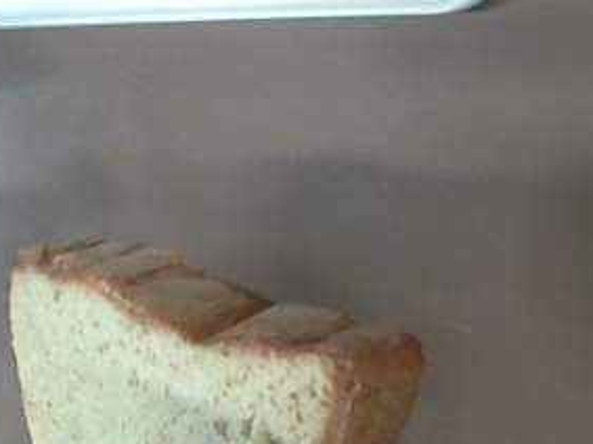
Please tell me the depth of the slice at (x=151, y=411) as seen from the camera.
Roughly 186 mm.
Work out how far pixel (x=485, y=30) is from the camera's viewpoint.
About 321 mm.
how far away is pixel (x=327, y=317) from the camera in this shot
About 176 mm.
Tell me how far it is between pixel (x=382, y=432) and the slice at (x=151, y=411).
I'd say 54 mm.
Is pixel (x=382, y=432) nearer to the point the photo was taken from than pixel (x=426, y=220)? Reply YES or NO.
YES
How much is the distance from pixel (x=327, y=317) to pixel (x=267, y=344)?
It comes to 19 mm.
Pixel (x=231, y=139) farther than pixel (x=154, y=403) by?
Pixel (x=231, y=139) is 237 mm farther back.
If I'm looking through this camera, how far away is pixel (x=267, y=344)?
That's 162 mm.
